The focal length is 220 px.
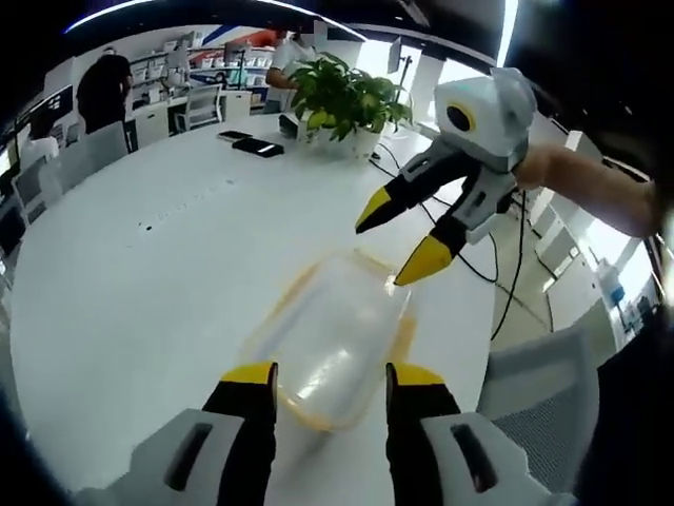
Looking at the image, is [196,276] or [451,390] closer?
[451,390]

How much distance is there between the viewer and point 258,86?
11.853ft

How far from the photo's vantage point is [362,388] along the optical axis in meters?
0.214

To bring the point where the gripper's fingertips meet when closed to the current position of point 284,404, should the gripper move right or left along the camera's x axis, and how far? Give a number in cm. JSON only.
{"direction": "left", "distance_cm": 4.6}

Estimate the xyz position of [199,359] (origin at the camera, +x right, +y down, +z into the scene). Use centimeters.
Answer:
(-14.5, 10.7, 19.3)

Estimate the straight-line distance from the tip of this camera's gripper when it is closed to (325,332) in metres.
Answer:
0.134

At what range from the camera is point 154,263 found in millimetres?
255

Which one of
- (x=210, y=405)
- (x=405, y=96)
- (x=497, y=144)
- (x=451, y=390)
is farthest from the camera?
(x=405, y=96)

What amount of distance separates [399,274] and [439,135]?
143mm

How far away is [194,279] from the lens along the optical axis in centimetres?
25.8

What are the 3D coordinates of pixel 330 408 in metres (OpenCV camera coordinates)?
(-0.003, 0.151, 0.193)

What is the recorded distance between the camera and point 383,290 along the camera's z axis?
0.318 meters

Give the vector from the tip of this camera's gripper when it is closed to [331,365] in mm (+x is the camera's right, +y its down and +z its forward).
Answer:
(0, 64, 103)

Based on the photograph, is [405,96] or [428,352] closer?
[428,352]

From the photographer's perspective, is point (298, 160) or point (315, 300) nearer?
point (315, 300)

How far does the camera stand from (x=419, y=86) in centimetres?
326.3

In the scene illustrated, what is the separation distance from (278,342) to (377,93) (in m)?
0.620

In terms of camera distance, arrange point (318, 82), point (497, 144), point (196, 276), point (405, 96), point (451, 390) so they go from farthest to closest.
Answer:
point (405, 96)
point (318, 82)
point (196, 276)
point (451, 390)
point (497, 144)

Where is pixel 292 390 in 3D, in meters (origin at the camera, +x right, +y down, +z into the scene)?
(-0.042, 0.132, 0.199)

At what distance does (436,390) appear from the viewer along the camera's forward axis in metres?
0.069

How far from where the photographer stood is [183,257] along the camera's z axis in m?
0.277

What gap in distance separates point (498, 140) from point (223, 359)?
0.316 meters

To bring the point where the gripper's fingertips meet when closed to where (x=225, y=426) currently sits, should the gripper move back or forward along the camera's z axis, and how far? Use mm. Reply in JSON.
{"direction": "back", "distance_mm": 75}

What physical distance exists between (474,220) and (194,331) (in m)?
0.297

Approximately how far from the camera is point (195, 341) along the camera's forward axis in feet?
0.674

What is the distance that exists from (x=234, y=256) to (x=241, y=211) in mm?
113

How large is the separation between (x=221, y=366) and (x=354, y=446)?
16.1 centimetres
